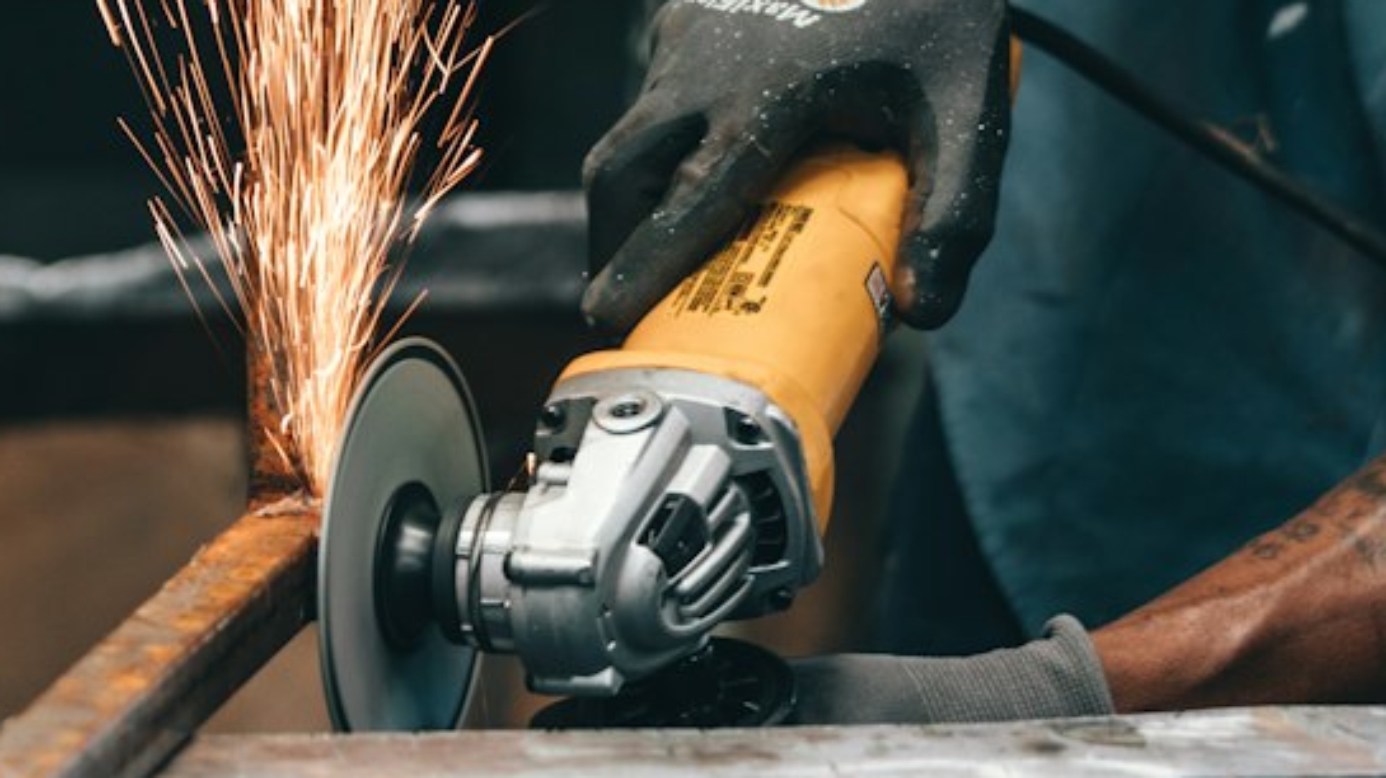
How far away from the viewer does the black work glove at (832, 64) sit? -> 1.45 meters
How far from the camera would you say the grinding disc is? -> 1.37 meters
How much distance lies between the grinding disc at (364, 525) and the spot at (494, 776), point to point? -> 0.15 meters
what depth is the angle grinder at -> 1.32 meters
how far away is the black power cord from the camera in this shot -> 1.55 meters
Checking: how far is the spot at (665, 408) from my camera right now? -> 1.34 meters
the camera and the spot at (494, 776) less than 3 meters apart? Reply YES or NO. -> YES
